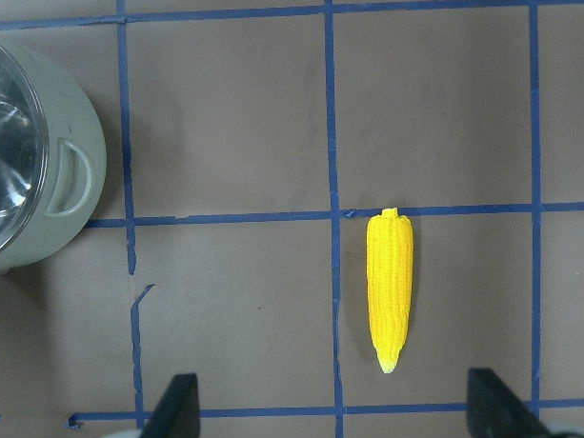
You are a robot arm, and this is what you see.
Operator: At what distance from the camera does point (536, 346) appear? Use cm.
Robot: 52.3 centimetres
Operator: From where this photo was taken, how far away is point (183, 62)? Use cm.
Robot: 51.8 centimetres
Operator: So how far is point (536, 346) from point (196, 312)? Use cm.
Robot: 40.9 centimetres
Operator: How much distance lies between point (70, 246) and point (168, 231), point to point? Use cm.
Robot: 12.0 centimetres
